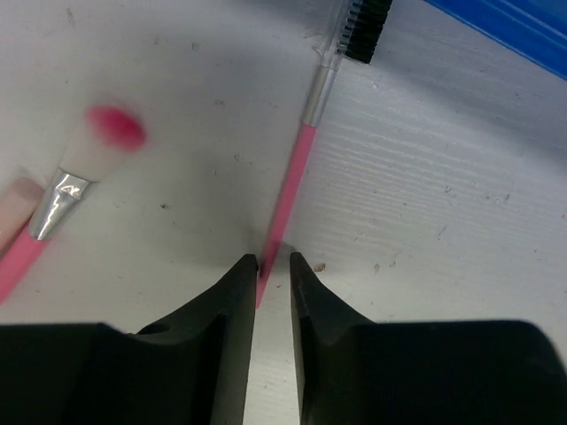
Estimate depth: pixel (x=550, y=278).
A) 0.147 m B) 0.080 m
A)
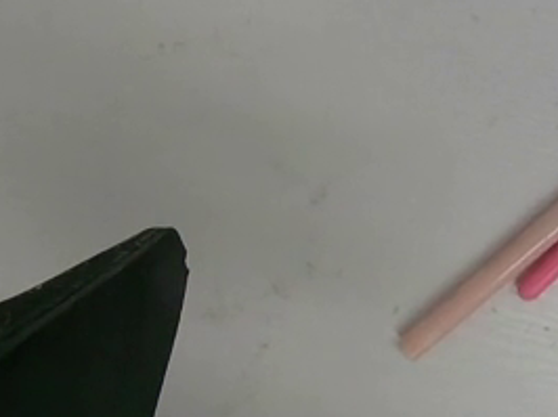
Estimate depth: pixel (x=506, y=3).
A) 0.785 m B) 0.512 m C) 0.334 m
C)
